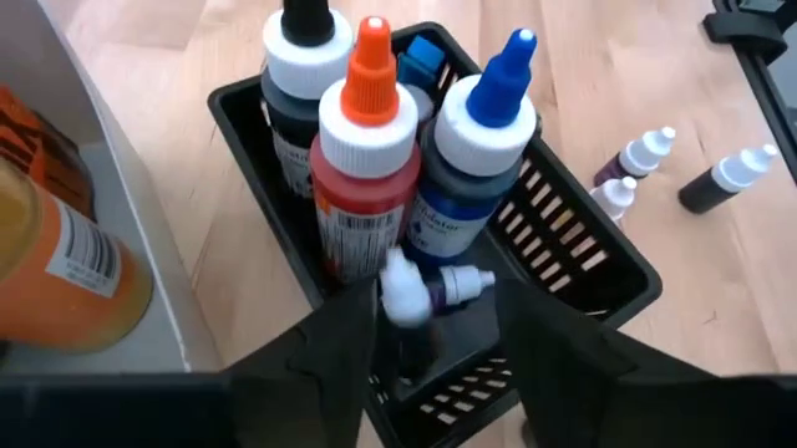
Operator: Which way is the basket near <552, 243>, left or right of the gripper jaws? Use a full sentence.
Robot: The basket near <552, 243> lies to the gripper's right.
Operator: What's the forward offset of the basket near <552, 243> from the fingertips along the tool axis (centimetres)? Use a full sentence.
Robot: Measured along the approach axis, the fingertips are short of the basket near <552, 243> by 6.8 cm.
